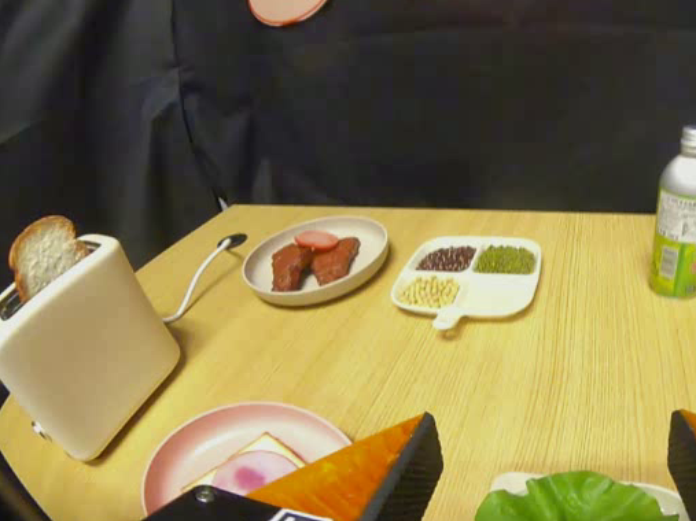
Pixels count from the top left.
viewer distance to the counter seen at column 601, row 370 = 326 millimetres
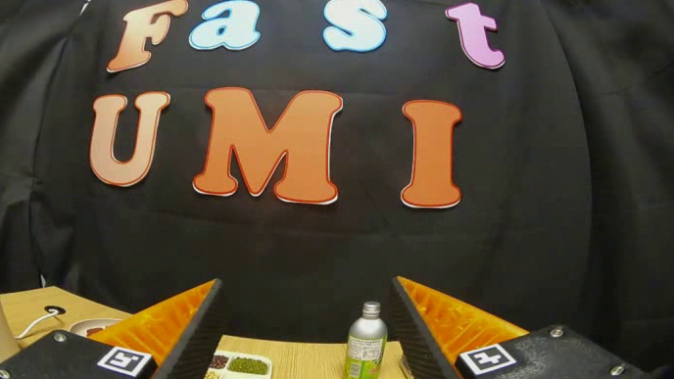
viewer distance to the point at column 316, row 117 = 827 millimetres
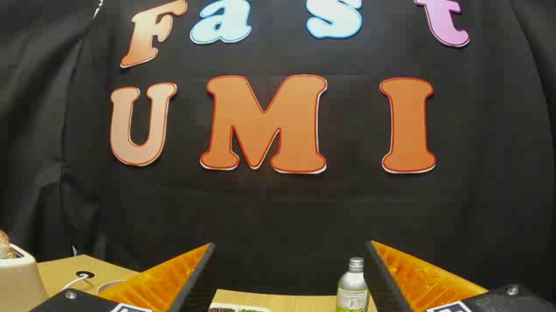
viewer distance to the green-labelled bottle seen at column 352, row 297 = 434 millimetres
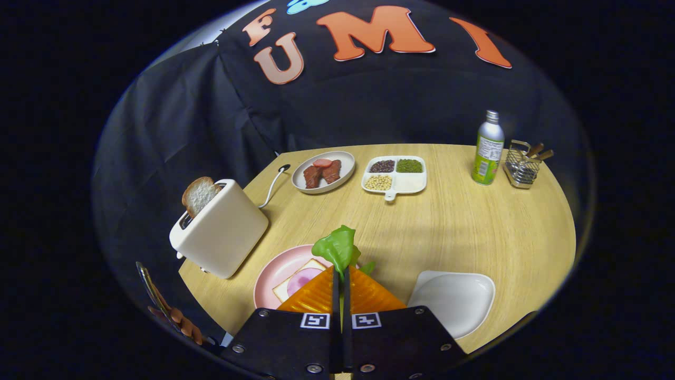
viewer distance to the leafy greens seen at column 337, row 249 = 147 millimetres
